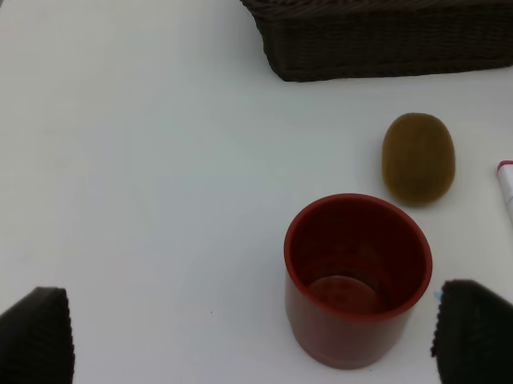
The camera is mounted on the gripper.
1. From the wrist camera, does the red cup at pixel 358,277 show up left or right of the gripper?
Right.
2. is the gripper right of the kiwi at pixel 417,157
No.
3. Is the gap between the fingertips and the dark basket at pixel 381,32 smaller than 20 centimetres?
No.
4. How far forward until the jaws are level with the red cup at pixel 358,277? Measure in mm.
233 millimetres.
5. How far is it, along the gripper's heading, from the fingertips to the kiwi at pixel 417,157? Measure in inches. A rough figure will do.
12 inches.
